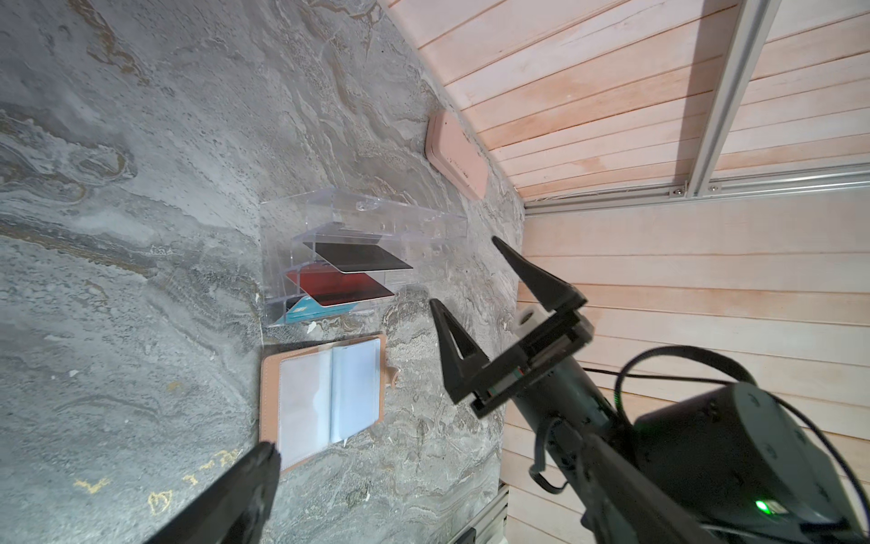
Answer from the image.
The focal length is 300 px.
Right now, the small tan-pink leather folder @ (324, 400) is 9.7 inches from the gripper tips.
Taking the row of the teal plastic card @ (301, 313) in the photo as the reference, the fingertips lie below it.
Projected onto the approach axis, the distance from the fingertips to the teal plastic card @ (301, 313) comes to 7.1 inches.
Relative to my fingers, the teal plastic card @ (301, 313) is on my left.
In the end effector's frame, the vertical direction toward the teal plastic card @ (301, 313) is down.
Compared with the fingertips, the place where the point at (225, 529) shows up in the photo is lower.
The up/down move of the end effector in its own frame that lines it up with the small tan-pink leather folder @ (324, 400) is 6.1 inches down.
